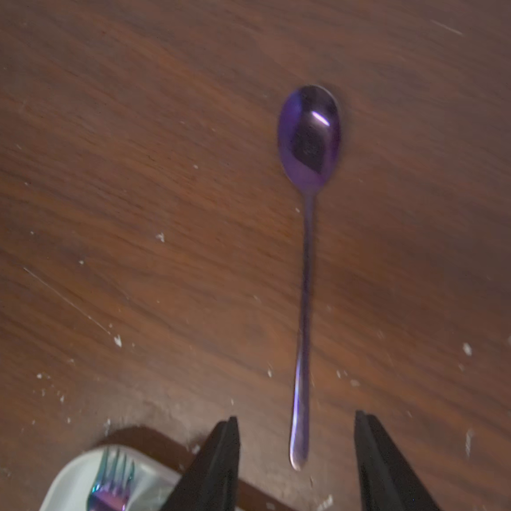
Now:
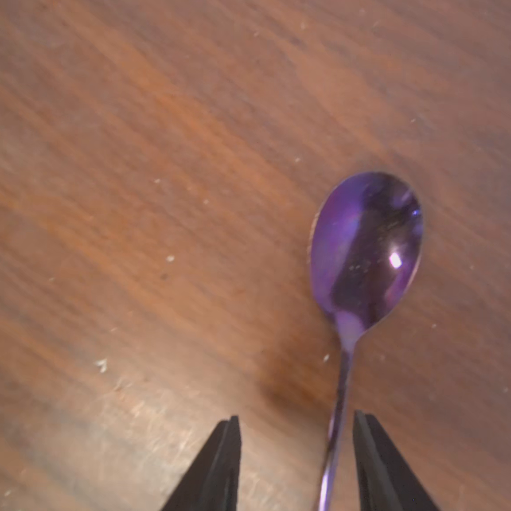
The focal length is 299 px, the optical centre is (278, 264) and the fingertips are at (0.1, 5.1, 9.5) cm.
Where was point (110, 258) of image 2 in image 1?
[158, 172]
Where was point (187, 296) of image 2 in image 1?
[208, 187]
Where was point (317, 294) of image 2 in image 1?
[285, 168]
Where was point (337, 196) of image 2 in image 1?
[286, 105]
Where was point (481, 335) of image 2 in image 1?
[391, 182]
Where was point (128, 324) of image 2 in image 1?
[174, 210]
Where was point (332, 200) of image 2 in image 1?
[284, 108]
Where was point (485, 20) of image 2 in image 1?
out of view
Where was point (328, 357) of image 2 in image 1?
[298, 210]
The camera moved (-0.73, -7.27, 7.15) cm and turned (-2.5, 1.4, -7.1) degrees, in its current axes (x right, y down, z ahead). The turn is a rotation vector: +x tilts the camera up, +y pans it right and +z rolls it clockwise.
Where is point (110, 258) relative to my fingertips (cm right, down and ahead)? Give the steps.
Match in image 1: (158, 172)
Lens distortion: small
With the camera's turn undone = (158, 172) rotated by (2.5, -1.4, 7.1) degrees = (161, 142)
Shift in y = 142 − 258 = -116 px
Pixels from centre = 142 − 264 = -122 px
Depth = (focal length × move down − pixels from centre × move ahead) / shift = (299 × (-7.27) − (-122) × 7.15) / (-116) = (-2173.73 − (-872.3)) / (-116) = -1301.43 / (-116) = 11.2 cm
Right of the camera = (x − centre x) × depth / focal length = (110 − 278) × 11.2 / 299 = -6.3 cm
Down from the camera = (y − centre y) × depth / focal length = (258 − 264) × 11.2 / 299 = -0.2 cm
Offset = (right, down, depth) − fingertips = (-6.3, -0.2, 11.2) − (0.1, 5.1, 9.5) = (-6.4, -5.3, 1.7) cm
Between the fingers? no
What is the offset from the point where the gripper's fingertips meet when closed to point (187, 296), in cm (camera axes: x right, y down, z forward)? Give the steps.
Match in image 1: (208, 187)
Lens distortion: small
With the camera's turn undone = (208, 187) rotated by (2.5, -1.4, 7.1) degrees = (210, 164)
Shift in y = 164 − 296 = -132 px
Pixels from centre = 164 − 264 = -100 px
Depth = (focal length × move down − pixels from centre × move ahead) / shift = (299 × (-7.27) − (-100) × 7.15) / (-132) = (-2173.73 − (-715)) / (-132) = -1458.73 / (-132) = 11.1 cm
Right of the camera = (x − centre x) × depth / focal length = (187 − 278) × 11.1 / 299 = -3.4 cm
Down from the camera = (y − centre y) × depth / focal length = (296 − 264) × 11.1 / 299 = 1.2 cm
Offset = (right, down, depth) − fingertips = (-3.4, 1.2, 11.1) − (0.1, 5.1, 9.5) = (-3.5, -3.9, 1.6) cm
Between the fingers? no
